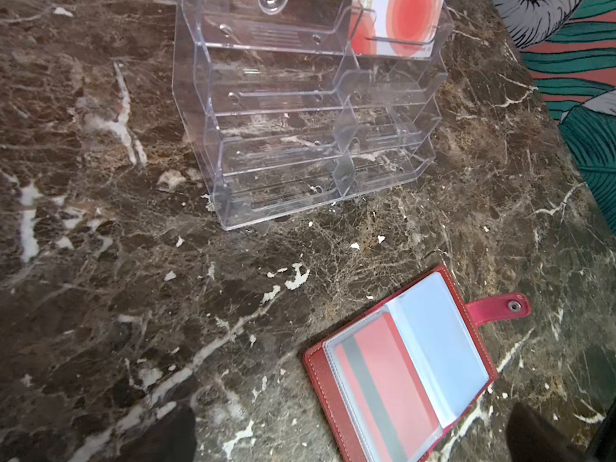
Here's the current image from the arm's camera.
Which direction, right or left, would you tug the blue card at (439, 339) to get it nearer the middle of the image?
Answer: left
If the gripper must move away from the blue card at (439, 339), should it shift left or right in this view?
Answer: left
